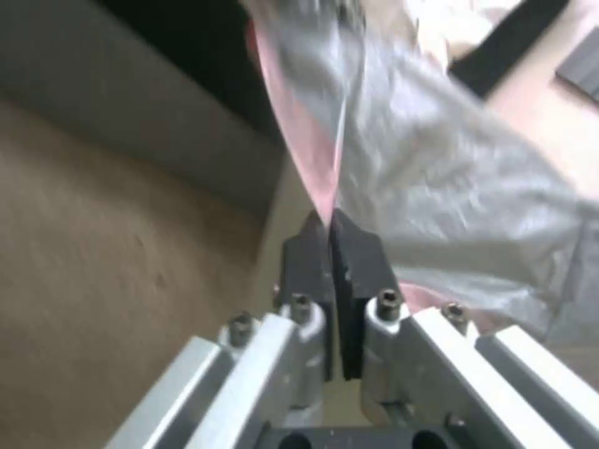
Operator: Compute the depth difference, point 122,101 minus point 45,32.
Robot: approximately 2.7 inches
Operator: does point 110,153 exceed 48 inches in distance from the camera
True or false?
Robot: false
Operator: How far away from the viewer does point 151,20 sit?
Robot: approximately 15.4 inches
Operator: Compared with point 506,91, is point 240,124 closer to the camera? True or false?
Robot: true
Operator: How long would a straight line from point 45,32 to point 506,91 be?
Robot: approximately 35.2 inches
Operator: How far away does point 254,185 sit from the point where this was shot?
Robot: approximately 23.7 inches
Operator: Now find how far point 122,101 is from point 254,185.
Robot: approximately 9.8 inches
